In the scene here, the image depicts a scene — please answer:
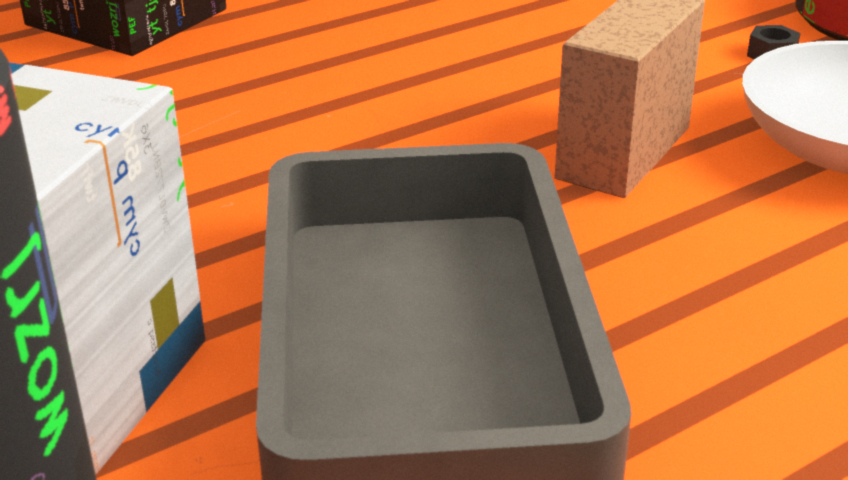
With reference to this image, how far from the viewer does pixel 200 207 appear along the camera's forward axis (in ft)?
1.374

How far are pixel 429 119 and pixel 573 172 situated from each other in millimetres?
73

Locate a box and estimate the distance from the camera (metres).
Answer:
[626, 92], 0.400 metres

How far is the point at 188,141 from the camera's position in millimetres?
460

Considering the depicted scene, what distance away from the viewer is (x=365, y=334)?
13.85 inches

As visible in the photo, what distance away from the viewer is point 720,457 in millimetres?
312

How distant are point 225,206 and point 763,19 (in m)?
0.280

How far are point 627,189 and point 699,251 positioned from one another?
3.9 centimetres

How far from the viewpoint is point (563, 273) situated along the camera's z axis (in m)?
0.334

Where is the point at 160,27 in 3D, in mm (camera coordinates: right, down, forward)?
(-117, -95, 535)

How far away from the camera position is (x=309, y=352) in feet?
1.132

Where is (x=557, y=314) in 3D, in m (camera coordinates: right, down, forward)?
(0.038, 0.021, 0.345)

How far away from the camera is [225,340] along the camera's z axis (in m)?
0.355

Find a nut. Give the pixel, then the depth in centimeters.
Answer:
(770, 39), 51.2 centimeters

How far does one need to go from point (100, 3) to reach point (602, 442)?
1.108ft

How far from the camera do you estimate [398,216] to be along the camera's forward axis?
403 millimetres

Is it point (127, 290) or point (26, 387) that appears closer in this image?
point (26, 387)

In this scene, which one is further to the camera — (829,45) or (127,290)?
(829,45)

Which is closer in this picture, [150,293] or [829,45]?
[150,293]
